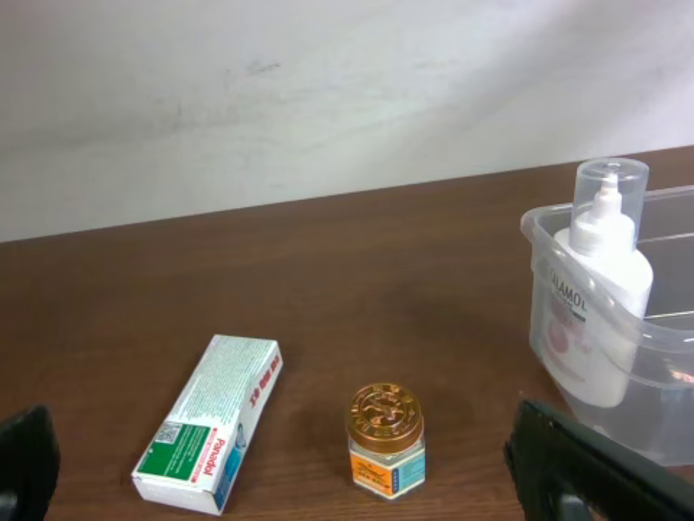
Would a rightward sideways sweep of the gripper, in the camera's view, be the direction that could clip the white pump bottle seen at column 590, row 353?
yes
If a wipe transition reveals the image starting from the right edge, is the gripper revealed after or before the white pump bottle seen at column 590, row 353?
after
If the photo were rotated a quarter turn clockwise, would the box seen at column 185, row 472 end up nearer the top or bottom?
top
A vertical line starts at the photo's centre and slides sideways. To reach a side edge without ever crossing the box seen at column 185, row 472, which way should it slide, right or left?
right
